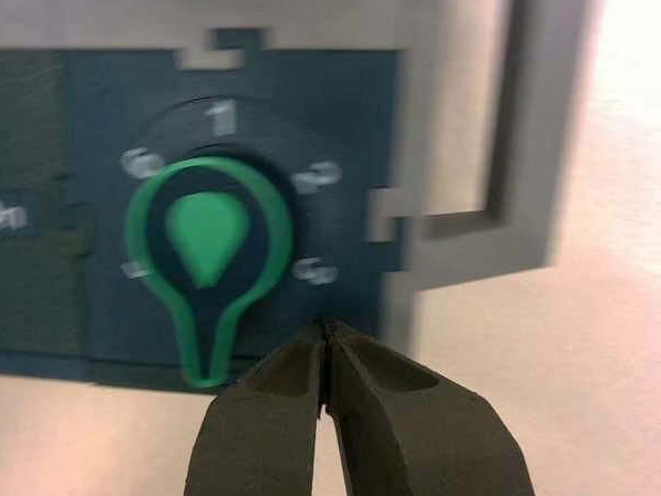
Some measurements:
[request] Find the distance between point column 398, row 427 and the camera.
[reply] Somewhere near 3.0 inches.
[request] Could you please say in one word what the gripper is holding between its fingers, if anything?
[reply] Nothing
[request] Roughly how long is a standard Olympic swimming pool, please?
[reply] About 50 metres
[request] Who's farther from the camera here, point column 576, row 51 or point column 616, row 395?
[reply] Farther: point column 616, row 395
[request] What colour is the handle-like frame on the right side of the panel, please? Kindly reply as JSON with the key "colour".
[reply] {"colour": "grey"}
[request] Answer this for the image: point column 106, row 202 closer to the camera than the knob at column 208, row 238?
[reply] Nope
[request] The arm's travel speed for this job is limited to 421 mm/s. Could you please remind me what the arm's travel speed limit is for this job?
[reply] The arm's travel speed is limited to 421 mm/s.
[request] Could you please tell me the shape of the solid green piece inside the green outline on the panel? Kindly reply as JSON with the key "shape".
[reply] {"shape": "teardrop"}
